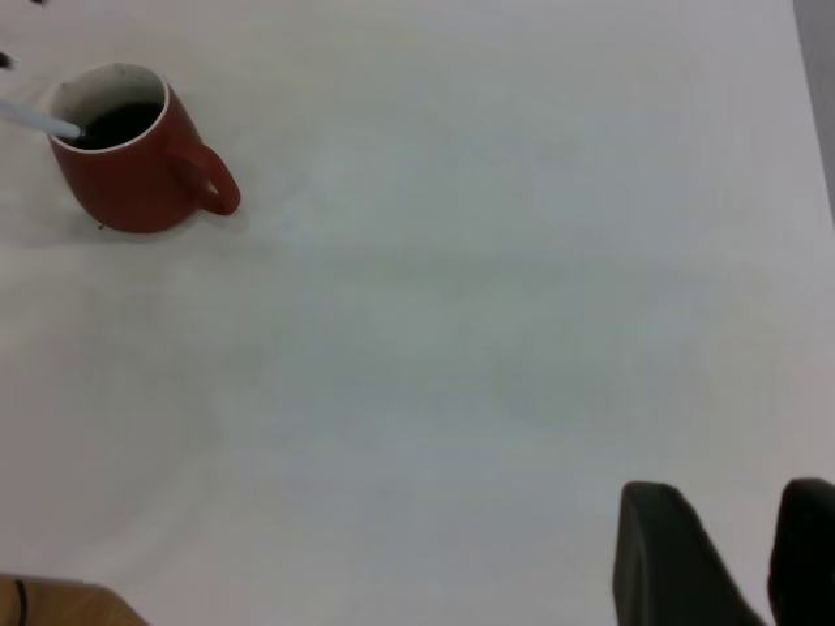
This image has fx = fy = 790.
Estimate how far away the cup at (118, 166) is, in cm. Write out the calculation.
True size ≈ 9.0 cm
Endpoints: (75, 197), (189, 118)
Size in the image = √((189 − 75)² + (197 − 118)²) = 139 px
Distance from the camera = focal length × true size ÷ size in the image = 790 × 9.0 ÷ 139 = 51.2 cm
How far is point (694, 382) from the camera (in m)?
0.513
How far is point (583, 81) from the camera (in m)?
0.645
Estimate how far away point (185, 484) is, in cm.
48.2
